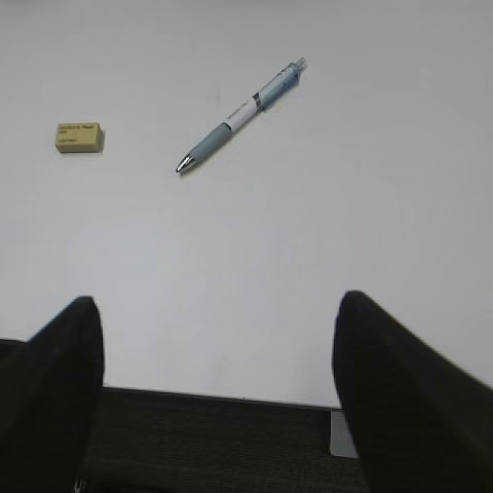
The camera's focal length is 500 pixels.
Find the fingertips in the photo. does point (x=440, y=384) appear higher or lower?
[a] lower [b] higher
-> [a]
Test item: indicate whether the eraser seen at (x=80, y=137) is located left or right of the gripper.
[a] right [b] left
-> [b]
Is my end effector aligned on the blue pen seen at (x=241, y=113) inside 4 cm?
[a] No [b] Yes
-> [b]
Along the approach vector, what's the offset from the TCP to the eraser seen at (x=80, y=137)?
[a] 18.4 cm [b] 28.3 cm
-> [b]
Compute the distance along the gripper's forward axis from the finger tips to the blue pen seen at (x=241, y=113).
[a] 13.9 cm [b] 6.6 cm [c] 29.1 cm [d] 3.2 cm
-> [c]
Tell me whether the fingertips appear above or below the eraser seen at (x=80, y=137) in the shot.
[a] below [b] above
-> [a]
